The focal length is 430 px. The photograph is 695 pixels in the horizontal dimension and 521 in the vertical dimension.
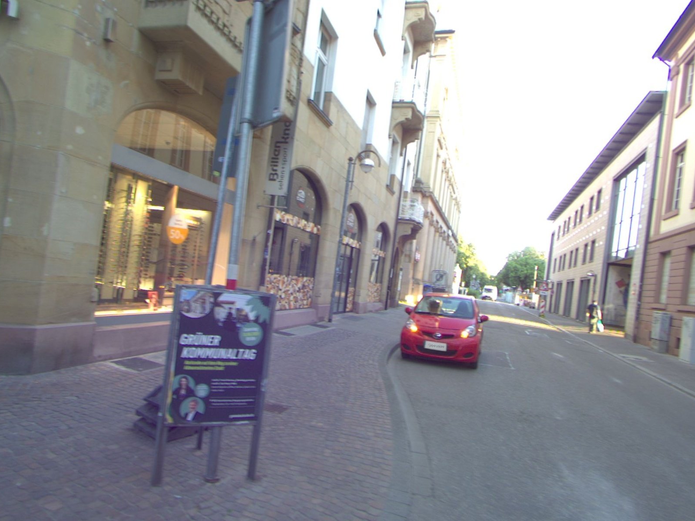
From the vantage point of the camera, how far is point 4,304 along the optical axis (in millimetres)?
4210

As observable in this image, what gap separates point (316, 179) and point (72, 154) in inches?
268

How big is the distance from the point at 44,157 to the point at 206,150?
14.5 feet

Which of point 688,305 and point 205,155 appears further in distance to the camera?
point 688,305

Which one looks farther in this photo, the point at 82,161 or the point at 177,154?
the point at 177,154

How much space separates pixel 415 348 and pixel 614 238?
1003 inches

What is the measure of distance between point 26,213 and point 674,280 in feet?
68.2

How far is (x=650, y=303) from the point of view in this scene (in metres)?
19.4

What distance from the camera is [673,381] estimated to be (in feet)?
35.3

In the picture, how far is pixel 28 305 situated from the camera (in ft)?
14.1

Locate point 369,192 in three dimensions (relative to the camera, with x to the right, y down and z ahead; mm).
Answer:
(780, -2322, 15438)

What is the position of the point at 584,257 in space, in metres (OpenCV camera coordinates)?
(18.91, -0.21, 34.61)

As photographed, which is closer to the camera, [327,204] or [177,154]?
[177,154]

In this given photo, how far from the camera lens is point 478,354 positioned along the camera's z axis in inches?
331

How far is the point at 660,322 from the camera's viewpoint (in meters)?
17.1

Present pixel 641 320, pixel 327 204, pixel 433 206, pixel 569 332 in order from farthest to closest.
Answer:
pixel 433 206 → pixel 569 332 → pixel 641 320 → pixel 327 204

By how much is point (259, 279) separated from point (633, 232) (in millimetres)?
23417

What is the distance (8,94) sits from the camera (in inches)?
166

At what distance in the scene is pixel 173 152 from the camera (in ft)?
29.2

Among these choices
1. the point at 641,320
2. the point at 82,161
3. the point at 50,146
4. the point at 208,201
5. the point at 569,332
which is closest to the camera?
the point at 50,146

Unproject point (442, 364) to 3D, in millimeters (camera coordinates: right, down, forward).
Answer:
(1986, 2081, 8910)

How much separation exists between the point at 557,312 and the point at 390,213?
32.5m

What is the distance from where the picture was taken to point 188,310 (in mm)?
7061
